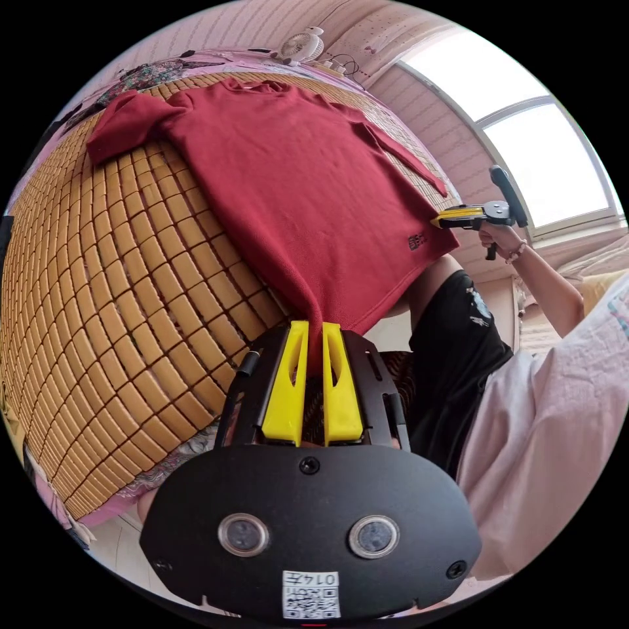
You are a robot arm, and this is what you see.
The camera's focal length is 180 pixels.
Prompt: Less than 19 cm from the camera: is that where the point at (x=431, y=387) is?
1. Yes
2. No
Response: 2. No

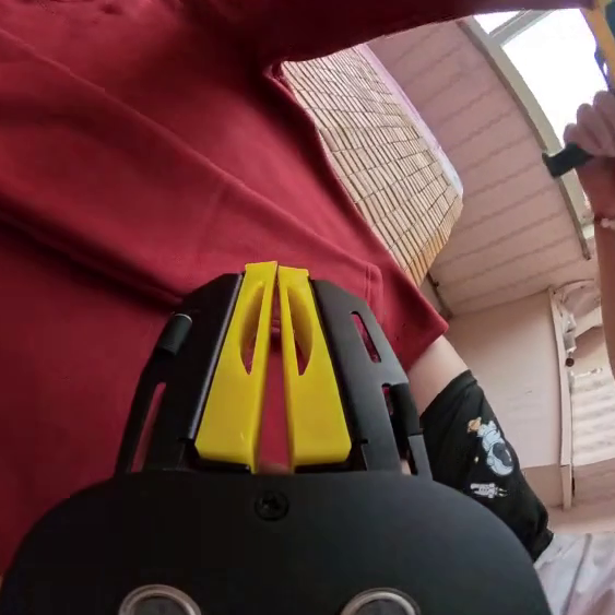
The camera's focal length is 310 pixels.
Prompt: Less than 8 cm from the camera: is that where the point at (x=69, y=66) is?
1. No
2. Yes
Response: 1. No

